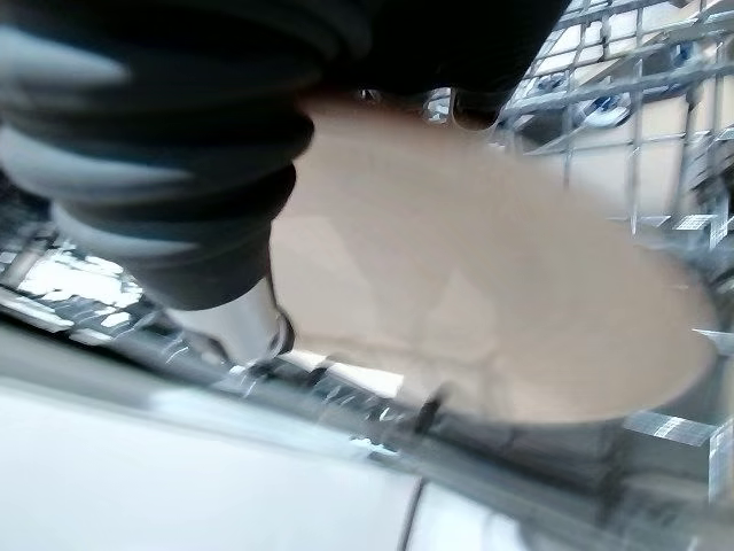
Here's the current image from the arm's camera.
In this image, the depth of the spot at pixel column 595, row 292 is roughly 12.7 cm.
In this image, the depth of the spot at pixel column 204, row 117 is roughly 4.6 cm.
In this image, the depth of the spot at pixel column 499, row 165 is roughly 10.1 cm.
In this image, the depth of the spot at pixel column 337, row 310 is roughly 17.0 cm.
In this image, the depth of the spot at pixel column 151, row 292 is roughly 7.7 cm.
In this image, the depth of the spot at pixel column 477, row 380 is roughly 17.8 cm.
The spot at pixel column 499, row 149 appears at a camera distance of 9.8 cm.
Straight-line distance, the spot at pixel column 595, row 292 to the spot at pixel column 499, row 165: 6.2 cm.
